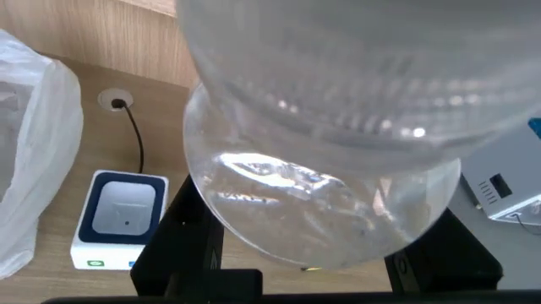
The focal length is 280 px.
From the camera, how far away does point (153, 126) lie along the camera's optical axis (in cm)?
50.9

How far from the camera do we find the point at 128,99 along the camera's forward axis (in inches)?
20.36

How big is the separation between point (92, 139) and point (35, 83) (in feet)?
0.360

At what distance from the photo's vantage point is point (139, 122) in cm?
50.2

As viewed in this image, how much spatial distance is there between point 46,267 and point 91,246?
8.3 centimetres

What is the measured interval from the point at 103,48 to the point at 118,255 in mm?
359

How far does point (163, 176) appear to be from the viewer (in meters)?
0.465

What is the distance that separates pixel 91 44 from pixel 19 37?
11.7 cm

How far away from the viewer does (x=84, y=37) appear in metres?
0.464

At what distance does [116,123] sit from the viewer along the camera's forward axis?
48.5 cm

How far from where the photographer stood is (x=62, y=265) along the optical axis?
340 millimetres

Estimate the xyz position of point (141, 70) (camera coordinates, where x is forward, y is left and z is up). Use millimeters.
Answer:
(519, 241, 151)

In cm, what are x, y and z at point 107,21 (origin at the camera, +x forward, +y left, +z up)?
(44.2, 26.1, 20.8)

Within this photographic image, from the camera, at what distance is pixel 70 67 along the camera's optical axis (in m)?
0.507

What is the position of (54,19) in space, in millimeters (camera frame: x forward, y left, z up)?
(439, 344, 211)

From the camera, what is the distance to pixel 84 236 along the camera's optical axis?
311mm

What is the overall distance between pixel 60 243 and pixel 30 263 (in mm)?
34

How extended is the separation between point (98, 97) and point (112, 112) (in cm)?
3.9
